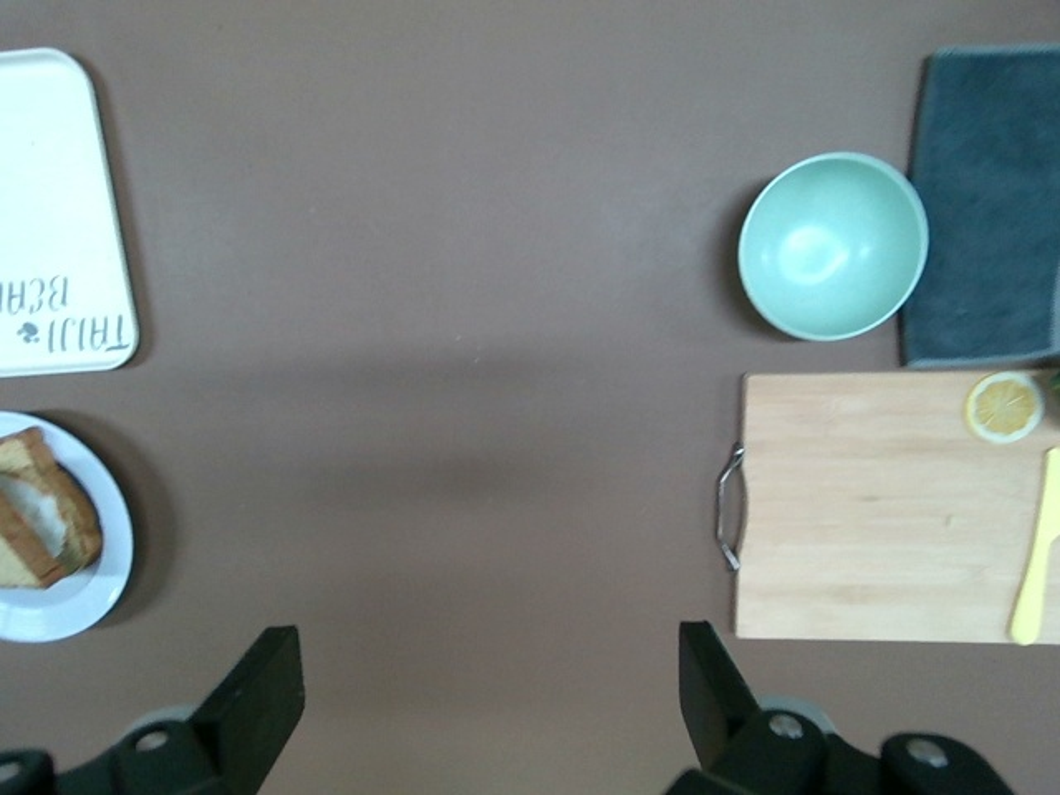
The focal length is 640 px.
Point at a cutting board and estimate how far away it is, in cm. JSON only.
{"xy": [888, 520], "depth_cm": 54.1}
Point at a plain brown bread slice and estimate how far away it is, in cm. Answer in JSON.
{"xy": [27, 459], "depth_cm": 54.9}
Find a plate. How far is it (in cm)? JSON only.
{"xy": [60, 611], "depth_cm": 59.7}
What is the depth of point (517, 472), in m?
0.57
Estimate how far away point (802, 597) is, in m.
0.56
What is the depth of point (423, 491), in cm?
57.7
